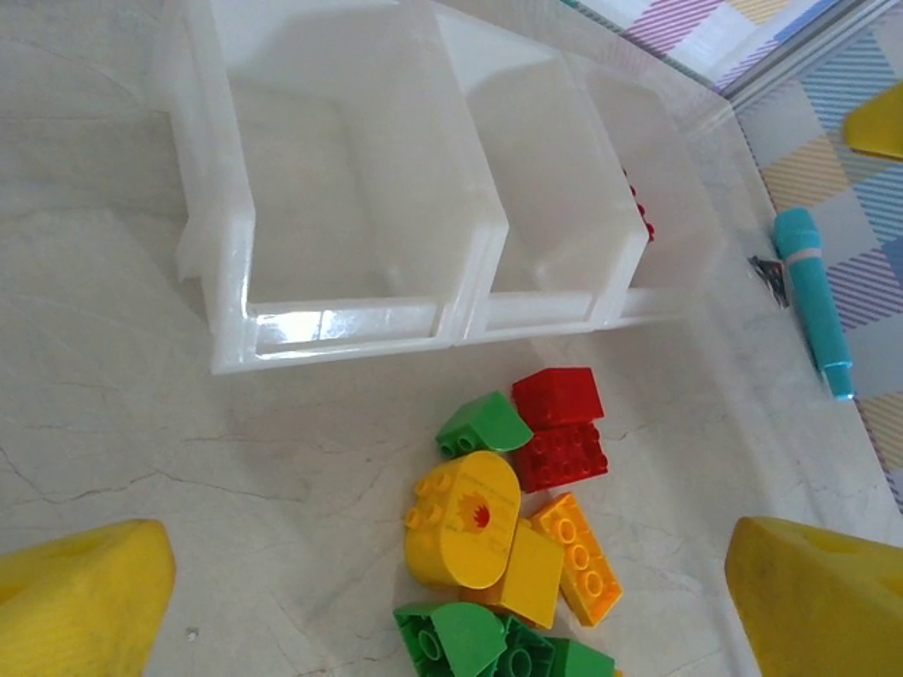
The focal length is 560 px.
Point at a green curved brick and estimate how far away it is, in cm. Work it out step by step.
Position in the image: (487, 422)
Edge pixels: (442, 451), (517, 413)
Span in pixels = √((517 − 442)² + (451 − 413)²) = 84 px
Actual span ≈ 4.4 cm
Distance = focal length × actual span / span in pixels = 560 × 4.4 / 84 = 29.3 cm
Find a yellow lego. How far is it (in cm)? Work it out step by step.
Position in the image: (462, 521)
Edge pixels: (454, 583), (469, 454)
Span in pixels = √((469 − 454)² + (583 − 454)²) = 130 px
Actual span ≈ 5.7 cm
Distance = focal length × actual span / span in pixels = 560 × 5.7 / 130 = 24.6 cm
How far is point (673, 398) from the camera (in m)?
0.434
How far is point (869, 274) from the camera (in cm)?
69.1
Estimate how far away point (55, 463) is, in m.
0.197
